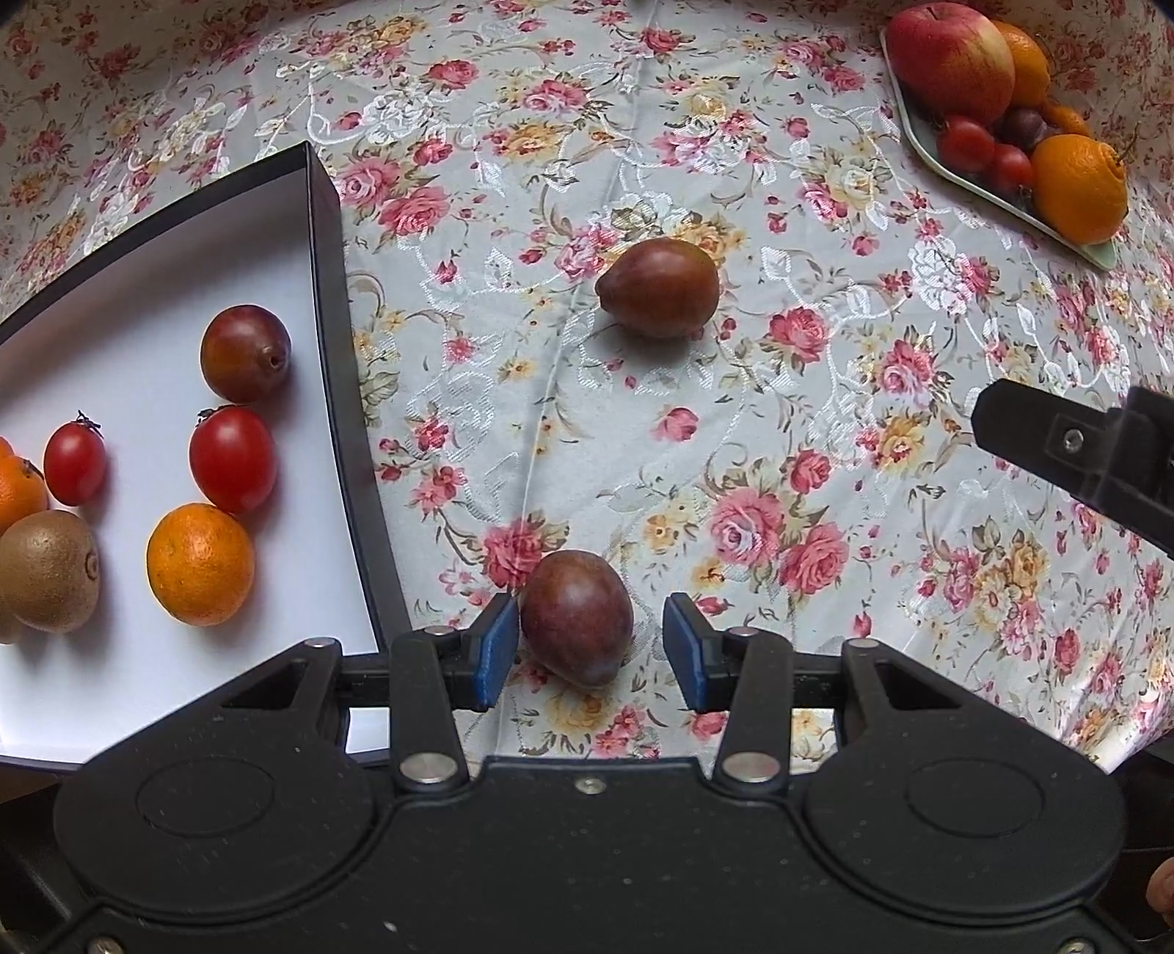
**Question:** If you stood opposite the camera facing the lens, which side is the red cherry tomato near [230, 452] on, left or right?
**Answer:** right

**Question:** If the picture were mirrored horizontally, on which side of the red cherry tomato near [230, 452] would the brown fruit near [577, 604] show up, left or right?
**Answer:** left

